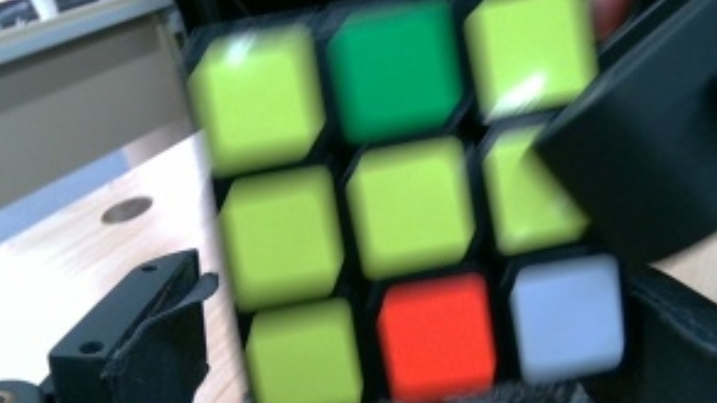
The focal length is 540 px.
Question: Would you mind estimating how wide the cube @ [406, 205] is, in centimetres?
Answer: 1.4 cm

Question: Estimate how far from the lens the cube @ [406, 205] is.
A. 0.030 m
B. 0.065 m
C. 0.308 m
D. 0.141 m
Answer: B

